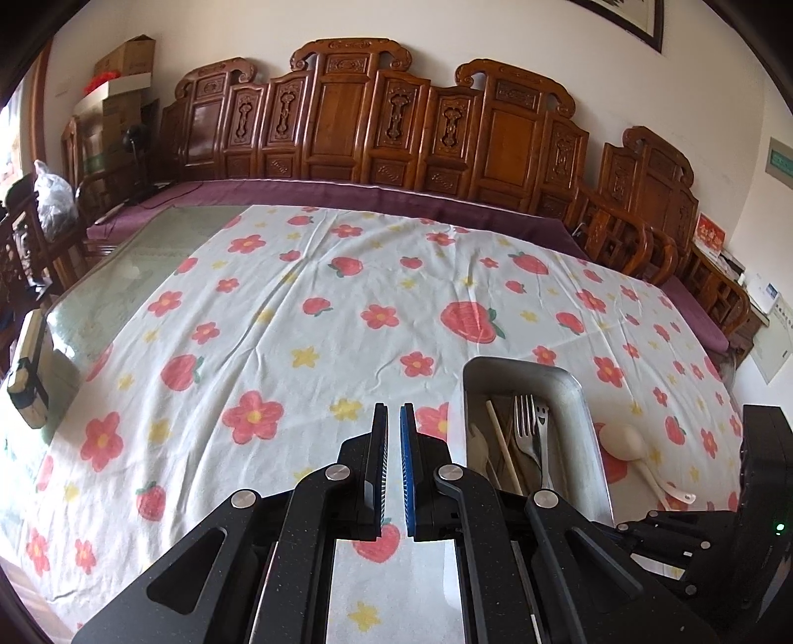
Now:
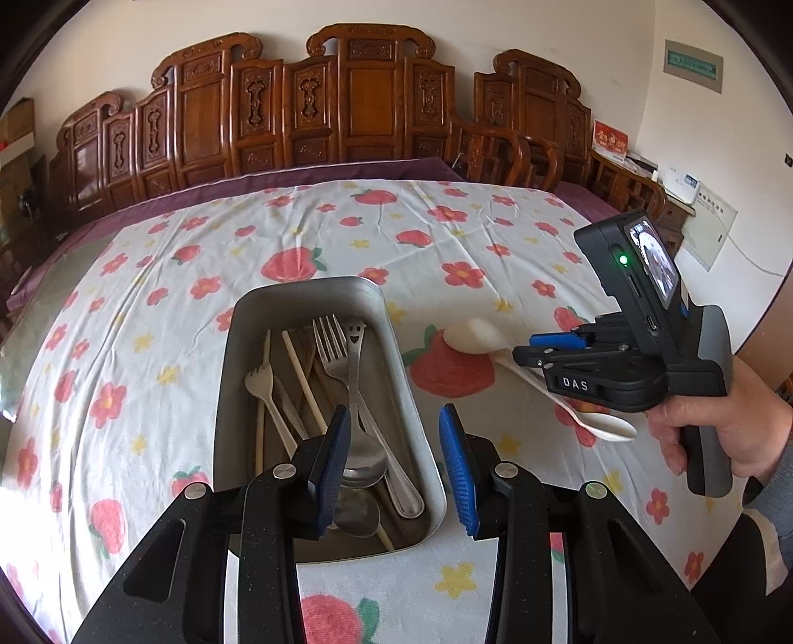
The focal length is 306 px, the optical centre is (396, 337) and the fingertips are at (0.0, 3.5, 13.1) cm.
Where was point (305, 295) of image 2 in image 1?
[517, 373]
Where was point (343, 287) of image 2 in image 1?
[550, 375]
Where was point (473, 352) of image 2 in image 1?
[617, 456]
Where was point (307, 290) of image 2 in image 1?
[520, 369]
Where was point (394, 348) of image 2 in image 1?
[589, 442]
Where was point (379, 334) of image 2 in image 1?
[563, 421]
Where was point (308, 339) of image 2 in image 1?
[504, 411]
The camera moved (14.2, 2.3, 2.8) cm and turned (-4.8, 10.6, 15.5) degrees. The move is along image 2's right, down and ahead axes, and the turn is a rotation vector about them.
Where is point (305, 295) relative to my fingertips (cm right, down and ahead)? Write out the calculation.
In image 1: (517, 373)
Lens distortion: too large to triangulate
Depth by eye ≈ 25.5 cm
Right of the camera ≈ -7.8 cm
Down from the camera ≈ -3.6 cm
Offset = (right, down, depth) - fingertips = (-7.8, -3.6, 25.5) - (0.0, 3.5, 13.1) = (-7.8, -7.1, 12.4) cm
Between the fingers? no
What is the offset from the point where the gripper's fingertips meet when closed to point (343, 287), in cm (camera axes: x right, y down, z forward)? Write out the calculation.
In image 1: (550, 375)
Lens distortion: too large to triangulate
Depth by eye ≈ 25.7 cm
Right of the camera = (x - centre x) × depth / focal length = (343 - 396) × 25.7 / 306 = -4.5 cm
Down from the camera = (y - centre y) × depth / focal length = (287 - 337) × 25.7 / 306 = -4.2 cm
Offset = (right, down, depth) - fingertips = (-4.5, -4.2, 25.7) - (0.0, 3.5, 13.1) = (-4.5, -7.7, 12.6) cm
Between the fingers? no
